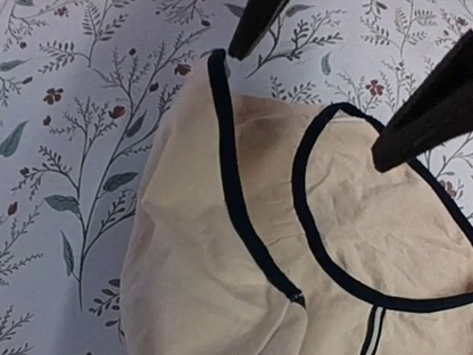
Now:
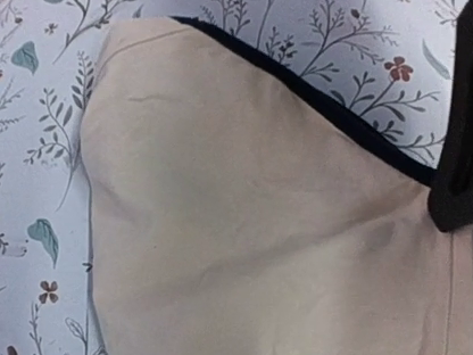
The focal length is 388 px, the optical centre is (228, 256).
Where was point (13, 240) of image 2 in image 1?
hidden
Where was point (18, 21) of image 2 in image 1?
[206, 24]
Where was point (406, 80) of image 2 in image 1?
out of view
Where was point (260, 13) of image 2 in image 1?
hidden
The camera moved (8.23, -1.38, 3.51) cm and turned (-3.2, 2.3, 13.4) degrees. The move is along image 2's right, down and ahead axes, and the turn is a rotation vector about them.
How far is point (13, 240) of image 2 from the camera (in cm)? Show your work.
In image 1: hidden, so can't triangulate
Estimated depth ≈ 18.5 cm
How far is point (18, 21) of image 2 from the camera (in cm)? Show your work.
In image 1: (206, 24)
Lens distortion: too large to triangulate
Estimated depth ≈ 21.9 cm
